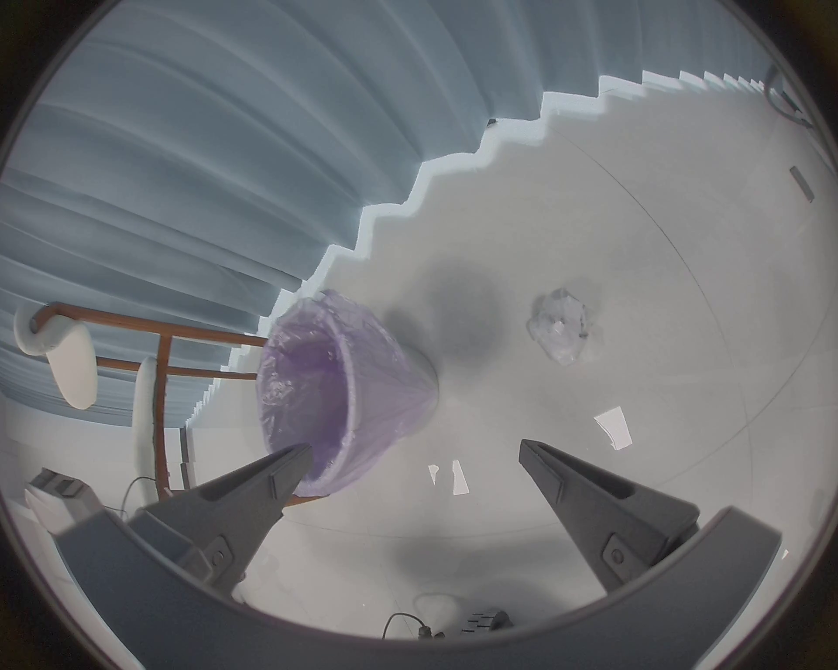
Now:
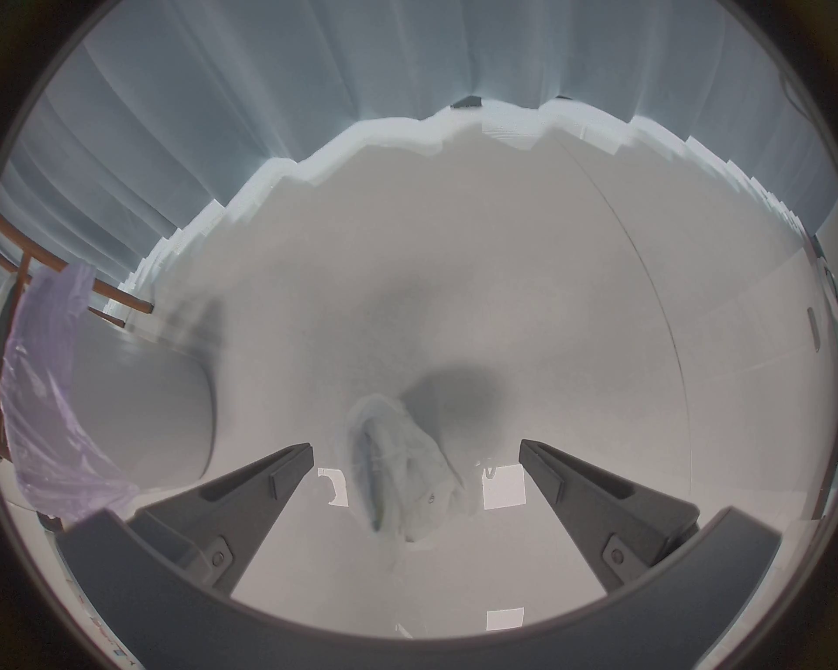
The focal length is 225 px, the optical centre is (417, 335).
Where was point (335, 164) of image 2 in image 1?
[425, 197]
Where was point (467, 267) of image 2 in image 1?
[549, 233]
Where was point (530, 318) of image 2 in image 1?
[588, 246]
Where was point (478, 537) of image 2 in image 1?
[609, 351]
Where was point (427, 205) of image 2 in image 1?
[510, 207]
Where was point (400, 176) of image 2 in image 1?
[481, 194]
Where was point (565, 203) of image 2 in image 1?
[581, 180]
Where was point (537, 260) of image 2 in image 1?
[580, 218]
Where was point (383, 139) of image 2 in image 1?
[448, 170]
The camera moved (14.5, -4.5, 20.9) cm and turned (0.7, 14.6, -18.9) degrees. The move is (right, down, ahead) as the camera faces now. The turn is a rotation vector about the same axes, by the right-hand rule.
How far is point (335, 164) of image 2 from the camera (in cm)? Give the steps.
In image 1: (425, 197)
Lens distortion: too large to triangulate
Depth by eye ≈ 32.3 cm
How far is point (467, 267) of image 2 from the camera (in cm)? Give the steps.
In image 1: (549, 233)
Lens distortion: too large to triangulate
Depth by eye ≈ 20.5 cm
